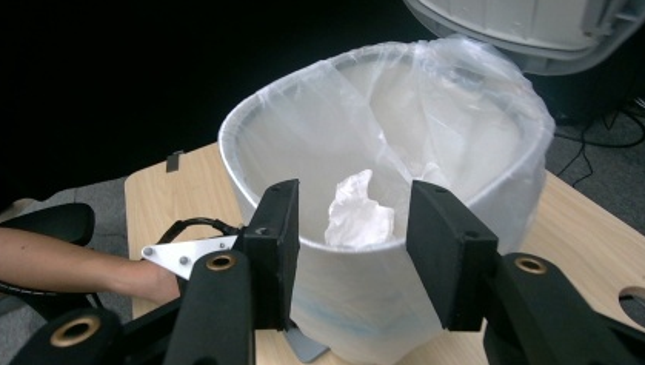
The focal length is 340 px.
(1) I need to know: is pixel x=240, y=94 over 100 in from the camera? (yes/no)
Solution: no
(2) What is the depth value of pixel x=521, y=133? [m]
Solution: That's 0.224 m.
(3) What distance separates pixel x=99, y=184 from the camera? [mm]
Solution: About 1576 mm.
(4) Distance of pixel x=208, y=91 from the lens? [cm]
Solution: Close to 124.3 cm.
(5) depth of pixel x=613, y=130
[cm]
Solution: That's 152.6 cm.
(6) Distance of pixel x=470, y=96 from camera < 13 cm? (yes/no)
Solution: no
